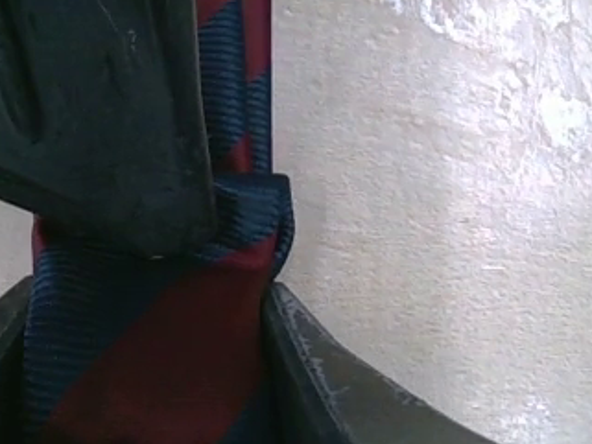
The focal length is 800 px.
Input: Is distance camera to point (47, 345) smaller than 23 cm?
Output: Yes.
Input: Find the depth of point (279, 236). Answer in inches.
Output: 5 in.
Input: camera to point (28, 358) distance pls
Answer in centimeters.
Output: 11 cm.
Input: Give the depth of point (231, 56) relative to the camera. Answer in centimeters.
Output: 13 cm.
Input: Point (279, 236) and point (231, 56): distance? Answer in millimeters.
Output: 32 mm.
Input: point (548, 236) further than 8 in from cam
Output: No.
